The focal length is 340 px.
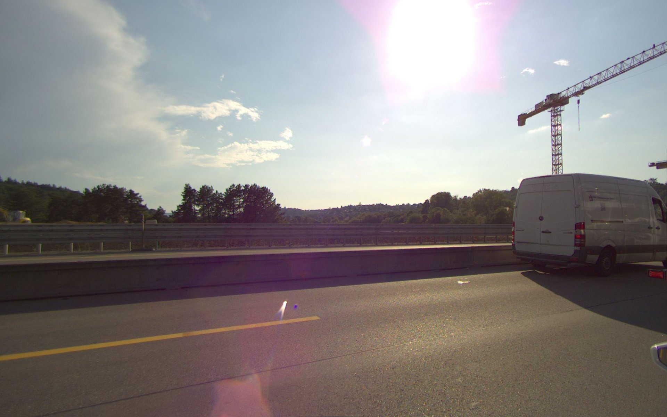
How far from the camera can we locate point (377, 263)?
877cm

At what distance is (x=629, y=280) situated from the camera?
25.1ft

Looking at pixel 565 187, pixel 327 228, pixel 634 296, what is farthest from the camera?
pixel 327 228

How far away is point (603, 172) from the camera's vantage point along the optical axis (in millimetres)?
9377

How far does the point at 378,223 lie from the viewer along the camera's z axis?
19142 mm

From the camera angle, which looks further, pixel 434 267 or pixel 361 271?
pixel 434 267

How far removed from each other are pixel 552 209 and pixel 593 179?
1.72m

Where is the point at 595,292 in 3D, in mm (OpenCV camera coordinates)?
(5058, 1518, 6656)

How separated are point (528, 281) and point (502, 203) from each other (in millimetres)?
2910

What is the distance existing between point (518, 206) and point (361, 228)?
10.2 metres

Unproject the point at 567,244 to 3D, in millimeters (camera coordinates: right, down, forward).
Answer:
(5601, 775, 8283)

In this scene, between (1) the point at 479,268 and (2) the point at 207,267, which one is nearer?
(2) the point at 207,267

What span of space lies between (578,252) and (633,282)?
4.20ft

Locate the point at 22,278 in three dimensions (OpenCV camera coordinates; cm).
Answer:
(-527, 109, 574)

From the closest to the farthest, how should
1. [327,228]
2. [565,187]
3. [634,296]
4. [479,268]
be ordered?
[634,296]
[565,187]
[479,268]
[327,228]

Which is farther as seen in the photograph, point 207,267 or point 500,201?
point 500,201

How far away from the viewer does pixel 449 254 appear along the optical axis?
32.0 feet

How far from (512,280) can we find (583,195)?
10.9ft

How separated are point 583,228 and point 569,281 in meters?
1.79

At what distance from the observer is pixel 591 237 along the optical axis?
8690mm

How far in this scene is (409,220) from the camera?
19920 millimetres

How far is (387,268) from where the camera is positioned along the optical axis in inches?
343

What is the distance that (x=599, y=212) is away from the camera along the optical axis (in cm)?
896
